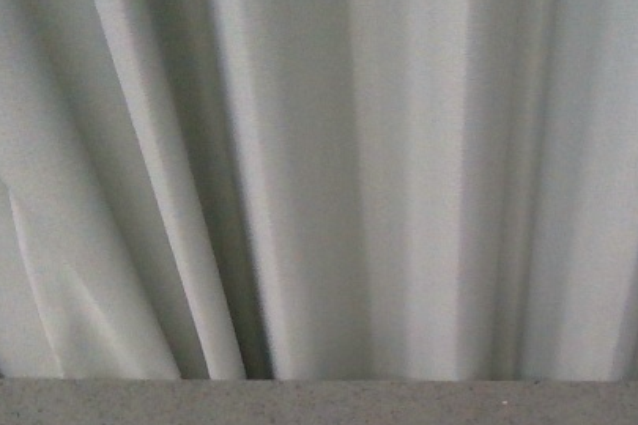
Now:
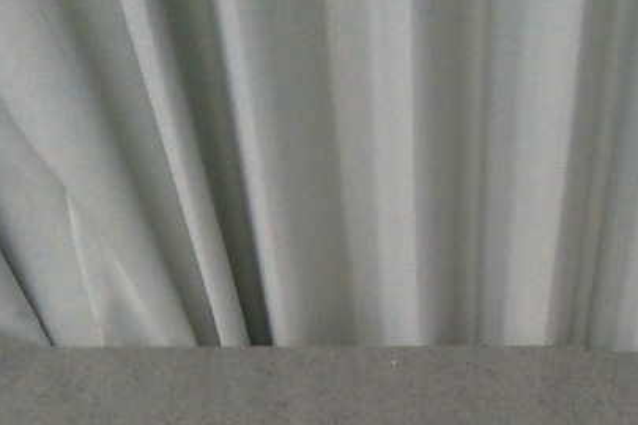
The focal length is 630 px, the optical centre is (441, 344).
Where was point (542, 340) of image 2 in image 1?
[607, 378]
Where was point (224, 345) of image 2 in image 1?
[214, 378]
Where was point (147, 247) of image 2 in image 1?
[115, 260]
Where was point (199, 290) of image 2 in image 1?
[182, 312]
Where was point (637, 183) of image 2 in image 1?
out of view
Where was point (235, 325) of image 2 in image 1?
[227, 355]
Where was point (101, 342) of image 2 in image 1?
[59, 372]
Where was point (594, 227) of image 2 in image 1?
out of view
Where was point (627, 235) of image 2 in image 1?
out of view
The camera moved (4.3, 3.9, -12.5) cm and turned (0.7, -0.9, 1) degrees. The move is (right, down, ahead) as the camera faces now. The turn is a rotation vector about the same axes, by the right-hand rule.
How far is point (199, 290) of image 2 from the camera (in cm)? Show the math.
Same point in image 1: (182, 312)
Lens distortion: small
Corrected for the turn = (182, 312) rotated by (-0.7, 0.9, -1) degrees = (193, 324)
Shift in y = 324 - 290 = 34 px
Pixels from centre = 324 - 344 = -20 px
Depth = (focal length * move down - pixels from centre * move ahead) / shift = (630 * 3.9 - (-20) * (-12.5)) / 34 = (2457 - 250) / 34 = 2207 / 34 = 64.9 cm
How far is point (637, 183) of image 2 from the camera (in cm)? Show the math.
Same point in image 1: out of view, so can't triangulate
Depth by eye ~ 59.7 cm
